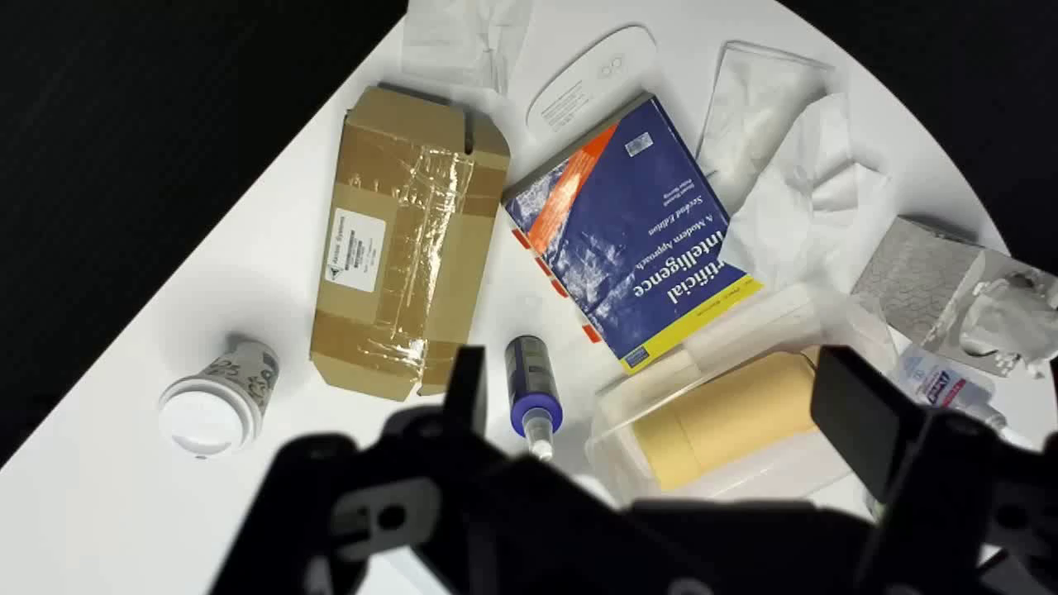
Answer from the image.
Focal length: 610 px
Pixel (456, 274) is 6 centimetres above the tabletop.
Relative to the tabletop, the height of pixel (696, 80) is 0 centimetres.
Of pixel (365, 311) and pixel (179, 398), pixel (179, 398) is higher.
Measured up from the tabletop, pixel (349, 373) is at 5 centimetres.
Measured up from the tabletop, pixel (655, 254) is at 4 centimetres.
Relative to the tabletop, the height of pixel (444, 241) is 6 centimetres.
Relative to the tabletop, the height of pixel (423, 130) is 4 centimetres.
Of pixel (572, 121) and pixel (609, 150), pixel (609, 150) is higher.
